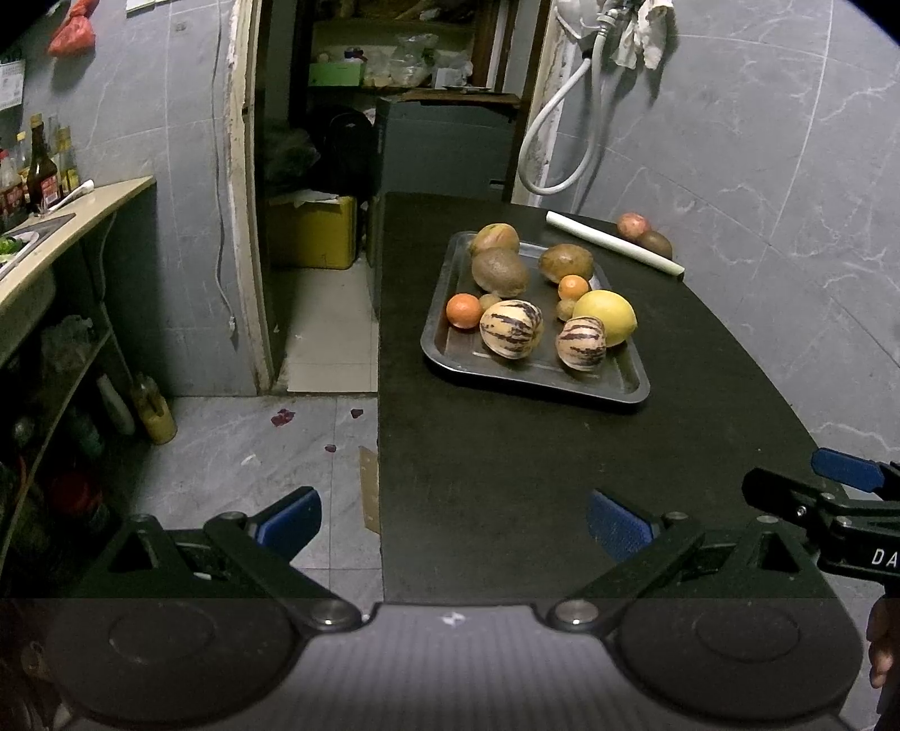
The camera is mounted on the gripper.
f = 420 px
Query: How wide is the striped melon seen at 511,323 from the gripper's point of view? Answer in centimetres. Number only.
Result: 5.3
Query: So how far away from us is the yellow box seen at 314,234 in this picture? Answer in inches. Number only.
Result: 66.9
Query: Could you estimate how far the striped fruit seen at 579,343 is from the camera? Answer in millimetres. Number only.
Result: 332
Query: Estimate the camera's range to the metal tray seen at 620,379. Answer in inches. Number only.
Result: 14.4
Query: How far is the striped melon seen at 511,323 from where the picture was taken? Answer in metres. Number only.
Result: 0.327
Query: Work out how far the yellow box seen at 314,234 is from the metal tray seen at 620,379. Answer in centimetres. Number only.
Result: 169.0
